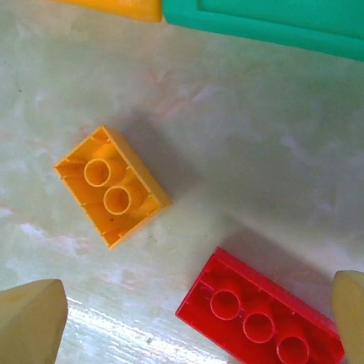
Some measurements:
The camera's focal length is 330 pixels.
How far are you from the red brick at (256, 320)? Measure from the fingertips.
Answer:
roughly 2.5 inches
